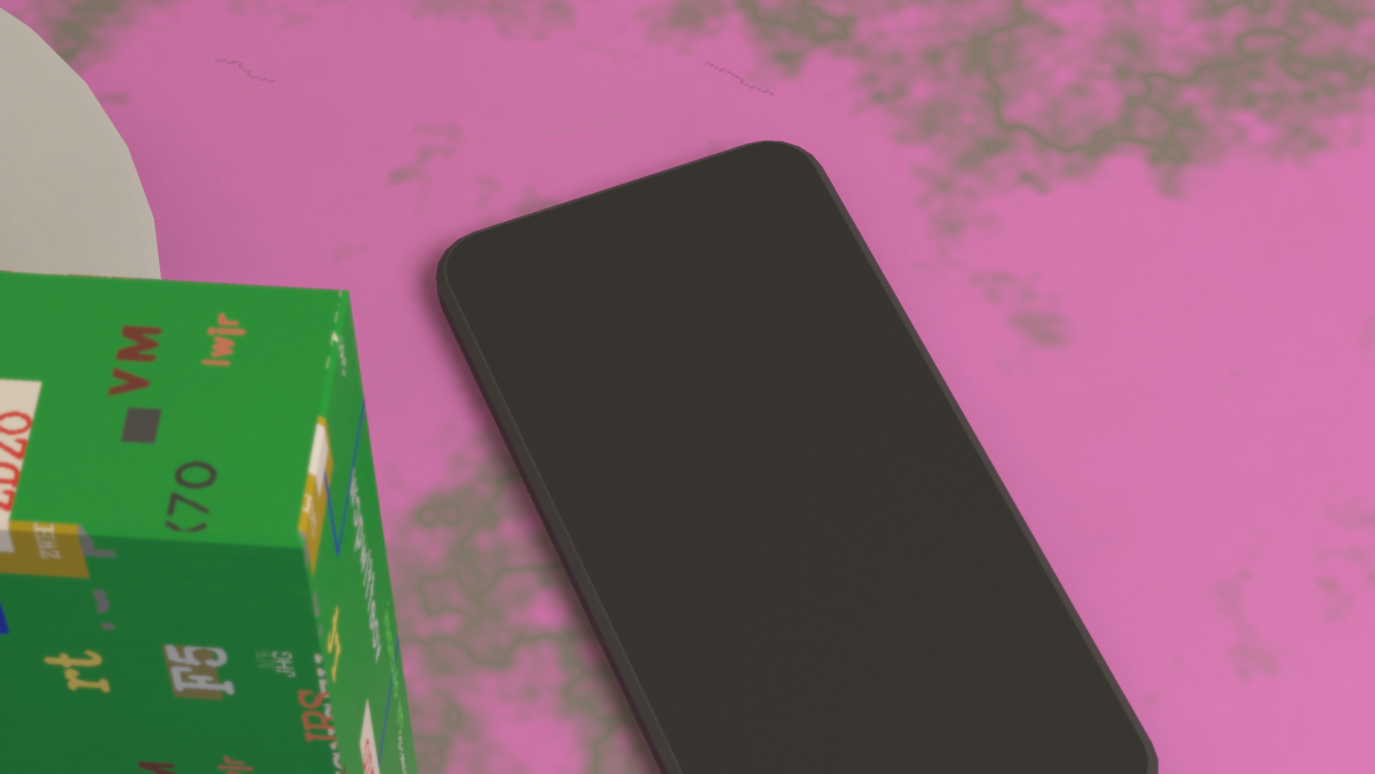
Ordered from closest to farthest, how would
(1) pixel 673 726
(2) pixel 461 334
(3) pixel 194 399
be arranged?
(3) pixel 194 399 → (1) pixel 673 726 → (2) pixel 461 334

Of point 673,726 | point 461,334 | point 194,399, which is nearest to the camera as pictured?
point 194,399

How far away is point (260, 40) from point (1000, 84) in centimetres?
14.4

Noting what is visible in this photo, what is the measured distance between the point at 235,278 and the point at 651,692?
12.4 centimetres

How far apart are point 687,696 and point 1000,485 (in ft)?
0.228

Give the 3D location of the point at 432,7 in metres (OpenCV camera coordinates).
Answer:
(-0.050, -0.075, 0.707)

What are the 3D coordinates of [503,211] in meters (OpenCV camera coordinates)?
(-0.035, -0.033, 0.675)

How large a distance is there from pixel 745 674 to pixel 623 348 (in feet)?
0.238

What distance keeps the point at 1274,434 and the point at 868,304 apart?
0.250 feet

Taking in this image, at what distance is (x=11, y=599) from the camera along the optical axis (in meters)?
0.442

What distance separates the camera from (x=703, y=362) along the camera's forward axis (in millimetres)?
643

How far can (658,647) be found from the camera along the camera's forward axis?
1.990 feet

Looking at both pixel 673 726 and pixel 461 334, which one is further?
pixel 461 334

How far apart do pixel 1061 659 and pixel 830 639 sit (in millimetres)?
39

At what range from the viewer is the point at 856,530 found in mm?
620

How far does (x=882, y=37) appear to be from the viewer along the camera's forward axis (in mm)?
700

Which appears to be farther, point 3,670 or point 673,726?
point 673,726

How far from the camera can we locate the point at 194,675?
1.484 feet

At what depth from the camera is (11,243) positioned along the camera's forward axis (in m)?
0.657

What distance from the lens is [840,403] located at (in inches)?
25.07

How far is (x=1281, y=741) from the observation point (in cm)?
60.3

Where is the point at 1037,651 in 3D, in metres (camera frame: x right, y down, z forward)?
(0.059, 0.045, 0.605)
